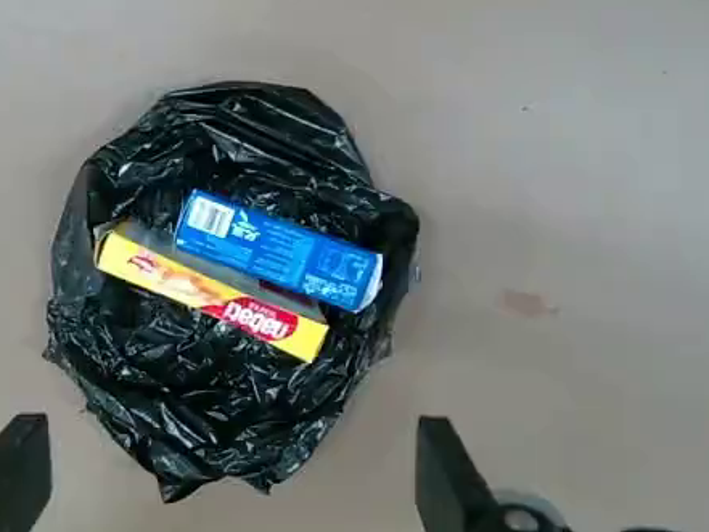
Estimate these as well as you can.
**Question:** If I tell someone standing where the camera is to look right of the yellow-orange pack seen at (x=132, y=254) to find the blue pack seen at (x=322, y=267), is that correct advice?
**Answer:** Yes

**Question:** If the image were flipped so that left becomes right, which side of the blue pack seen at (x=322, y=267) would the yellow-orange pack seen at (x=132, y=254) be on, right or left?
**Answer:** Right

